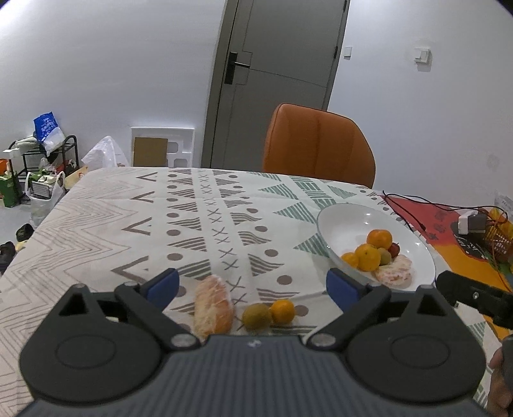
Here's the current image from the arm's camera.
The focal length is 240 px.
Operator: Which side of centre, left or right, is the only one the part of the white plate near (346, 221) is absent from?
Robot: left
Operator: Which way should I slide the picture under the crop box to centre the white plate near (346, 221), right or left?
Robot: left
